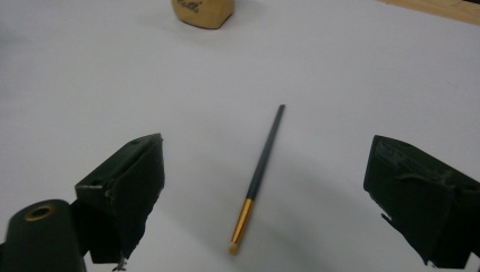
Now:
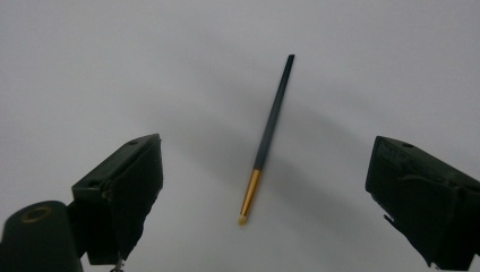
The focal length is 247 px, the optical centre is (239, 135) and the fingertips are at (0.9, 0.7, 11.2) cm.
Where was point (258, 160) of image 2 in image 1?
[251, 191]
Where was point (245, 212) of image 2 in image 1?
[236, 240]
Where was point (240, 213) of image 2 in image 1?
[231, 241]
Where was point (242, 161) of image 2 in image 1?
[235, 190]
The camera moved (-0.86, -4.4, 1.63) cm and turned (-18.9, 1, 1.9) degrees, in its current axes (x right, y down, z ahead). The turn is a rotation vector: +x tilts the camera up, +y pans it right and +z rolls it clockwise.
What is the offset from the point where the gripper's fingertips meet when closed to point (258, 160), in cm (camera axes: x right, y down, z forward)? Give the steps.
In image 1: (251, 191)
Lens distortion: small
Corrected for the turn = (251, 191) rotated by (18.9, -1, -1.9) degrees = (247, 108)
Shift in y = 108 - 160 = -52 px
Pixels from centre = 108 - 135 = -27 px
Depth = (focal length × move down - pixels from centre × move ahead) / shift = (247 × (-4.4) - (-27) × 1.63) / (-52) = (-1086.8 - (-44.01)) / (-52) = -1042.79 / (-52) = 20.1 cm
Right of the camera = (x - centre x) × depth / focal length = (258 - 239) × 20.1 / 247 = 1.5 cm
Down from the camera = (y - centre y) × depth / focal length = (160 - 135) × 20.1 / 247 = 2.0 cm
From the fingertips = (right, down, depth) - fingertips = (1.5, 2.0, 20.1) - (0.9, 0.7, 11.2) = (0.6, 1.3, 8.9) cm
Would closing now pinch that exact spot? no
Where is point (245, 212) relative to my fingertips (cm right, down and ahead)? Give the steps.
In image 1: (236, 240)
Lens distortion: small
Corrected for the turn = (236, 240) rotated by (18.9, -1, -1.9) degrees = (234, 153)
Shift in y = 153 - 212 = -59 px
Pixels from centre = 153 - 135 = 18 px
Depth = (focal length × move down - pixels from centre × move ahead) / shift = (247 × (-4.4) - 18 × 1.63) / (-59) = (-1086.8 - 29.34) / (-59) = -1116.14 / (-59) = 18.9 cm
Right of the camera = (x - centre x) × depth / focal length = (245 - 239) × 18.9 / 247 = 0.5 cm
Down from the camera = (y - centre y) × depth / focal length = (212 - 135) × 18.9 / 247 = 5.9 cm
From the fingertips = (right, down, depth) - fingertips = (0.5, 5.9, 18.9) - (0.9, 0.7, 11.2) = (-0.4, 5.2, 7.7) cm
Would closing now pinch that exact spot? no
